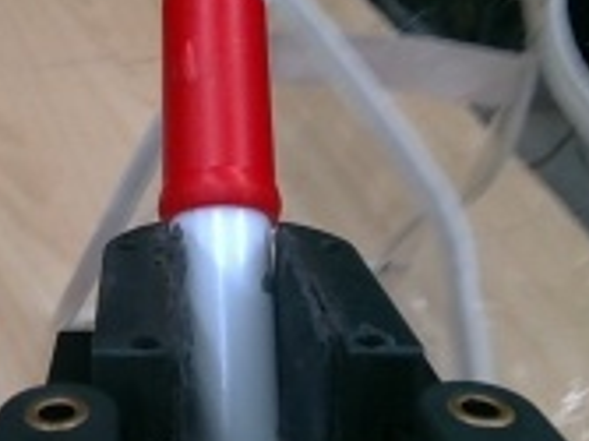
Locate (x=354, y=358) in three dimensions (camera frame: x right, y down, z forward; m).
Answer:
(0.006, 0.014, 0.078)

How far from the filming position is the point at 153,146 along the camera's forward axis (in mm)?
288

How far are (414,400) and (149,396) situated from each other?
2.6 cm

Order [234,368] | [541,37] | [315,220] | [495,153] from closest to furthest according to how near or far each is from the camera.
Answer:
[234,368] → [541,37] → [495,153] → [315,220]

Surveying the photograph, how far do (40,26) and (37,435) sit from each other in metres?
0.513

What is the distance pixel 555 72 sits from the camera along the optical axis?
286 millimetres

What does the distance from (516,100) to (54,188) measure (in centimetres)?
24.8

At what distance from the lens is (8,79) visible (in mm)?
480

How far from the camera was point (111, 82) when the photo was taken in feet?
1.666

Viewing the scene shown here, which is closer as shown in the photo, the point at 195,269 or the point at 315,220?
the point at 195,269

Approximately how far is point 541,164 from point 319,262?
175.3cm

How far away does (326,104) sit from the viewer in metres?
0.566

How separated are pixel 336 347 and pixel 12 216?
0.365 m

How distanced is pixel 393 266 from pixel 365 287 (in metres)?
0.385

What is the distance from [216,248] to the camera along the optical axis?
0.358 feet

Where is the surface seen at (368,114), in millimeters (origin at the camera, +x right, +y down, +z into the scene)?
(20, -31, 230)

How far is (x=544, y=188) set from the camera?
57.6 cm

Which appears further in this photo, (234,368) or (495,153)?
(495,153)

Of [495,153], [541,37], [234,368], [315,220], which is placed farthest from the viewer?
[315,220]

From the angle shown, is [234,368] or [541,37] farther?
[541,37]

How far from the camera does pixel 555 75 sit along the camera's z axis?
0.938 ft

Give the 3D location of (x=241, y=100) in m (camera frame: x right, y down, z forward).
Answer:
(-0.009, -0.020, 0.129)

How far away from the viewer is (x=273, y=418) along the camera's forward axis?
9.7cm
